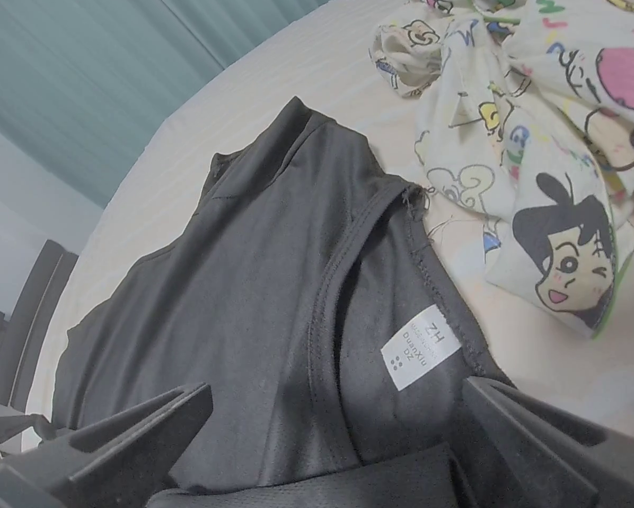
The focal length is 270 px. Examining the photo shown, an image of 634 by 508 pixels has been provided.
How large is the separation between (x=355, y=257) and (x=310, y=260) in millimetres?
28

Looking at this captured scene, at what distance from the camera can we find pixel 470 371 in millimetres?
90

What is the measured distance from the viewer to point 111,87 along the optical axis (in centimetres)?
128.6

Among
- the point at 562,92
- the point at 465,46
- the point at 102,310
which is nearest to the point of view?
the point at 562,92

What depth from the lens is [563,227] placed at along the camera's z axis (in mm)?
67

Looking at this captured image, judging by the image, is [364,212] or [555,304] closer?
[555,304]

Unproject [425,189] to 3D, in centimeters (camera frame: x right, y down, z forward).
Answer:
(6.0, -3.5, 14.3)

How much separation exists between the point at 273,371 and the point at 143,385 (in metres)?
0.13

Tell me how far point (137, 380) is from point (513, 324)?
26.6 centimetres

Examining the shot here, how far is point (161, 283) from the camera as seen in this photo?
0.23m

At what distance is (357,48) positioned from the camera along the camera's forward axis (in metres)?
0.33

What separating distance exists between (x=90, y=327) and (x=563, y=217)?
48.6 cm

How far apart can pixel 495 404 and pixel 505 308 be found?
49 mm

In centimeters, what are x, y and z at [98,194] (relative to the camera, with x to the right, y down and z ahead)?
(-189.1, -50.0, 197.4)

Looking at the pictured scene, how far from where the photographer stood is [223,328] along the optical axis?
0.578 ft

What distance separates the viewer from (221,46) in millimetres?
1183

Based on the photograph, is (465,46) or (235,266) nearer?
(465,46)

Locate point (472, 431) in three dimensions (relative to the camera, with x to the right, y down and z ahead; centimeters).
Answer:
(5.3, 6.2, 7.7)

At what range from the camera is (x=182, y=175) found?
0.41 m

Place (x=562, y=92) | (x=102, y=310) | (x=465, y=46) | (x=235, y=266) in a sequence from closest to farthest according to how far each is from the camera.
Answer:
(x=562, y=92)
(x=465, y=46)
(x=235, y=266)
(x=102, y=310)

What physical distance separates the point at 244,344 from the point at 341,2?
3.062 ft

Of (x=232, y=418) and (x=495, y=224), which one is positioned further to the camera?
(x=232, y=418)

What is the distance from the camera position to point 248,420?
0.428 ft
